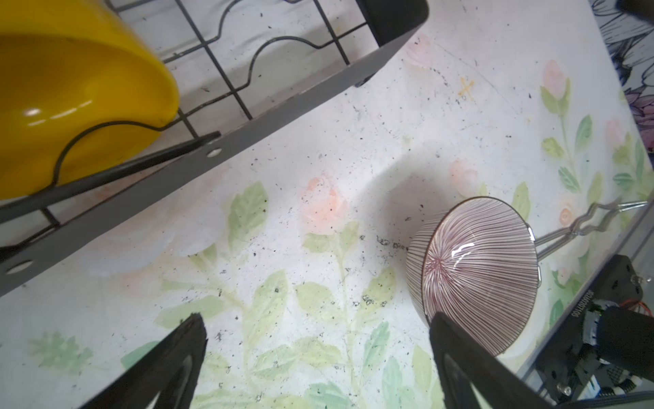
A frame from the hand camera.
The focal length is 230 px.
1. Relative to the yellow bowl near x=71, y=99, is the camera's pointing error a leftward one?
no
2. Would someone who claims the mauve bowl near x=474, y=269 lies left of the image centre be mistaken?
yes
